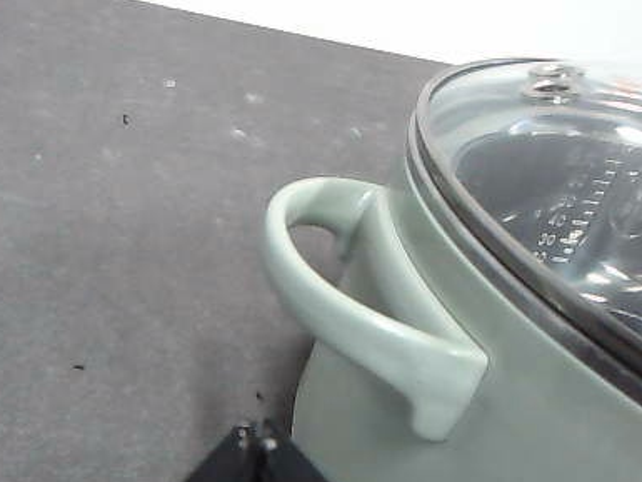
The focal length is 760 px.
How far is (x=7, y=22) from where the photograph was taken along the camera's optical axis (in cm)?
59.0

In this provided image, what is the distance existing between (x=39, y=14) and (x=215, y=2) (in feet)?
0.62

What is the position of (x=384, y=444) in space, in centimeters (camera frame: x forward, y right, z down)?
(19.5, 1.6, 5.3)

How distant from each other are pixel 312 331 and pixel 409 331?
0.071 feet

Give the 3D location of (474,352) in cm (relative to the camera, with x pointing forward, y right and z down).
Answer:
(16.4, 3.3, 2.4)

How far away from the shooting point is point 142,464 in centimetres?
26.3

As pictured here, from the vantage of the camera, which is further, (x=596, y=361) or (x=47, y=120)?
(x=47, y=120)

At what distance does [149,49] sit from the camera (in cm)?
62.5

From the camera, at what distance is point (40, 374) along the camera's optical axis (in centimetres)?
28.7

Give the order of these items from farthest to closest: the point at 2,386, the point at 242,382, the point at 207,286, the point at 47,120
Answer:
the point at 47,120
the point at 207,286
the point at 242,382
the point at 2,386

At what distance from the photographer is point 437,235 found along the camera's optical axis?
18.2cm

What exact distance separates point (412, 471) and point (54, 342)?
0.18m

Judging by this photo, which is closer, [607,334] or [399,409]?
[607,334]

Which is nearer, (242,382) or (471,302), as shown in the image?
(471,302)

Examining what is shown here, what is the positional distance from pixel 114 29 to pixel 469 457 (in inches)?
22.21

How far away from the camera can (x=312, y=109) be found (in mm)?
603

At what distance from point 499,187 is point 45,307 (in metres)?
0.19

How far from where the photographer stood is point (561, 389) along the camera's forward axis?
152 mm

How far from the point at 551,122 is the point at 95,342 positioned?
0.641ft

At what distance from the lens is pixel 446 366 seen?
0.16 metres

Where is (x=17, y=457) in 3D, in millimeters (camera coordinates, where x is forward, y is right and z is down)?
(251, -105, 75)

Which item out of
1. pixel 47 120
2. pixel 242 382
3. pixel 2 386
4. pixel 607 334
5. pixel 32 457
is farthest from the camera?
pixel 47 120

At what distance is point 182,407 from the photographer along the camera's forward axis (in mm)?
292
